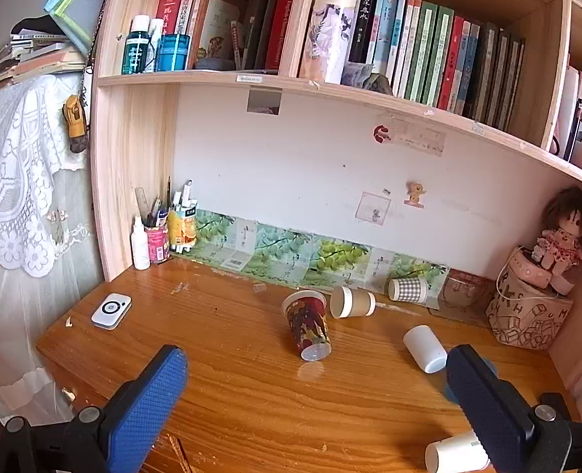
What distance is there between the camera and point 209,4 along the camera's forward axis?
506 millimetres

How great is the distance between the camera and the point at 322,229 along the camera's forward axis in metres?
0.78

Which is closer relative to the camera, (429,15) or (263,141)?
(429,15)

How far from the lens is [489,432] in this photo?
0.06 m

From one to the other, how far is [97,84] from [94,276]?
0.47 m

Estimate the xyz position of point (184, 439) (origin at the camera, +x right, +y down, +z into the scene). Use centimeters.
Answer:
(-15.8, 28.2, 35.2)

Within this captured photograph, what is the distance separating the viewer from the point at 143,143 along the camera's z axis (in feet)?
2.15

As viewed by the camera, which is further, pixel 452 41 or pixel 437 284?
pixel 437 284

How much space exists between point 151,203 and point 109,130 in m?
0.25

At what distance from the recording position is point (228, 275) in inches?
29.39

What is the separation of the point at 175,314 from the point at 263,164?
0.41 metres

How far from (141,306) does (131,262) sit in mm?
175

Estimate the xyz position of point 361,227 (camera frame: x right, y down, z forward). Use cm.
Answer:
(17.4, -2.4, 75.0)

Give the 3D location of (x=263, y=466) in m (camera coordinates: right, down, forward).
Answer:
(-0.044, 0.307, 0.333)

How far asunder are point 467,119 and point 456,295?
55.6 cm

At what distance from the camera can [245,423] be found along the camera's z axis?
1.287 feet

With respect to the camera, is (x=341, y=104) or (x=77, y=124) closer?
(x=77, y=124)

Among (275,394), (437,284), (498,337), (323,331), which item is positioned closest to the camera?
(275,394)

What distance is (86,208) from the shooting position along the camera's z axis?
1.993 feet

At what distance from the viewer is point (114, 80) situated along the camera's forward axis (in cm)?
45.0

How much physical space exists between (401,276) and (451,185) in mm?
269

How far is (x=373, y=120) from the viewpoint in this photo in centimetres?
64.9

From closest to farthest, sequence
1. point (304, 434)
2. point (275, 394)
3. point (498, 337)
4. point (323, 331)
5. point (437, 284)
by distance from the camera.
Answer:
point (304, 434) → point (275, 394) → point (323, 331) → point (498, 337) → point (437, 284)
